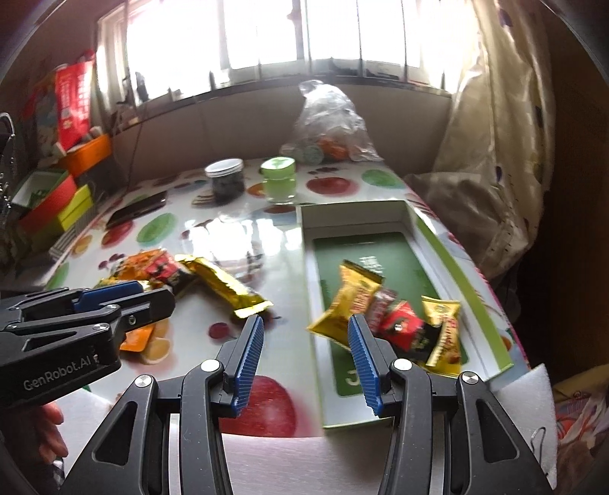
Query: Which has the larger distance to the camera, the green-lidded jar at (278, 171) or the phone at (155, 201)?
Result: The phone is deeper.
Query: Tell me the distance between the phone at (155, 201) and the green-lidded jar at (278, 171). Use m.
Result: It comes to 0.292 meters.
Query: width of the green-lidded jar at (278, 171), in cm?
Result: Around 5.2 centimeters across.
